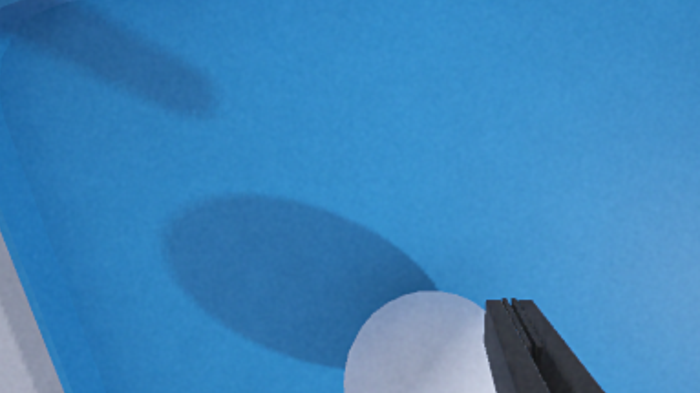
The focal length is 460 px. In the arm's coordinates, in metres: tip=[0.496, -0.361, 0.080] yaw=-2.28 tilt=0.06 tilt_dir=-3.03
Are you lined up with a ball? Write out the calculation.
Ball: at (424, 390)
Spot straight below the gripper: (461, 232)
Offset right in the picture ≈ -0.021 m
Offset up in the picture ≈ -0.030 m
Picture right, in the arm's axes = (cos(yaw), sin(yaw)) = (cos(-2.28), sin(-2.28)) = (-0.651, -0.759)
Picture up, in the arm's axes = (-sin(yaw), cos(yaw)) = (0.759, -0.651)
Move = offset right · picture right + offset up · picture up = -0.021 · (-0.651, -0.759) + (-0.030) · (0.759, -0.651) = (-0.009, 0.035) m
Goal = tip + move = (0.496, -0.361) + (-0.009, 0.035) = (0.487, -0.326) m
Distance to move = √((-0.009)² + 0.035²) = 0.036 m
Lined up (within 0.02 m)? 0.036 ≥ 0.02, so no
